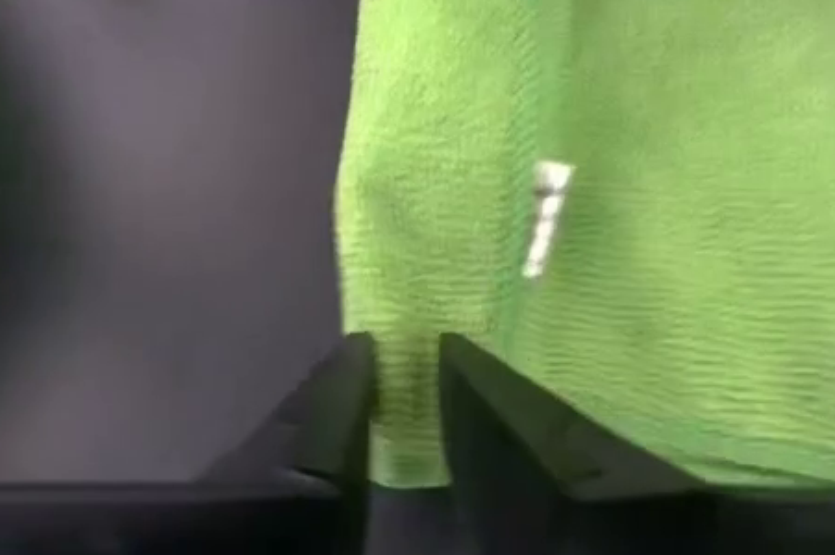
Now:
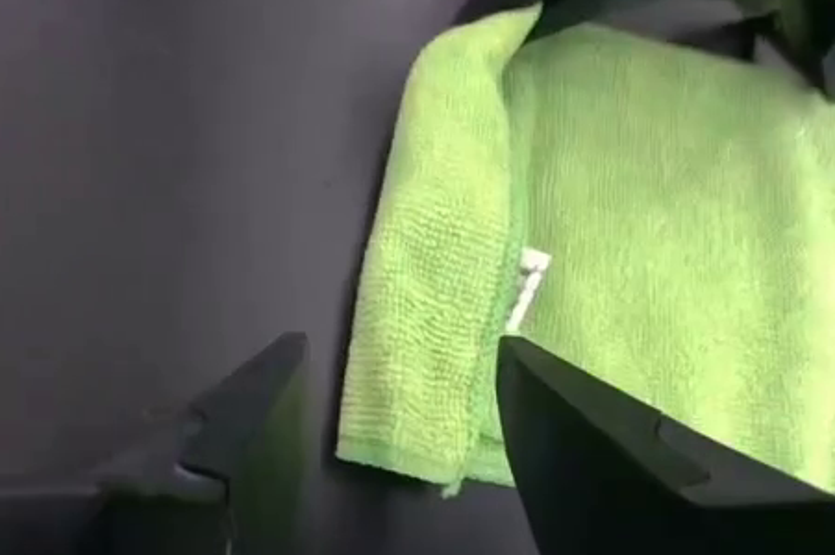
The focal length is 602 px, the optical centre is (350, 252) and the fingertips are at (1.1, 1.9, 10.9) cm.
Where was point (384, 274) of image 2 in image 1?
[354, 239]
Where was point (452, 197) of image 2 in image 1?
[430, 117]
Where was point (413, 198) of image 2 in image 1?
[380, 134]
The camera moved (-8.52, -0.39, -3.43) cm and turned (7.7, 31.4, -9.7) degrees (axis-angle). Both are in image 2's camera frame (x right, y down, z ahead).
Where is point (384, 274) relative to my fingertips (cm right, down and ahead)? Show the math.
Same point in image 1: (354, 239)
Lens distortion: small
Without the rotation = (354, 239) rotated by (-7.7, -31.4, 9.7) degrees = (-17, 296)
Parallax in x = -17 − 384 = -401 px
Pixels from centre = -17 − 350 = -367 px
Depth = (focal length × move right − pixels from centre × move ahead) ÷ parallax = (602 × (-8.52) − (-367) × (-3.43)) ÷ (-401) = (-5129.04 − 1258.81) ÷ (-401) = -6387.85 ÷ (-401) = 15.9 cm
Right of the camera = (x − centre x) × depth ÷ focal length = (384 − 350) × 15.9 ÷ 602 = 0.9 cm
Down from the camera = (y − centre y) × depth ÷ focal length = (274 − 252) × 15.9 ÷ 602 = 0.6 cm
Offset = (right, down, depth) − fingertips = (0.9, 0.6, 15.9) − (1.1, 1.9, 10.9) = (-0.2, -1.3, 5.0) cm
Would closing now pinch that exact spot? no
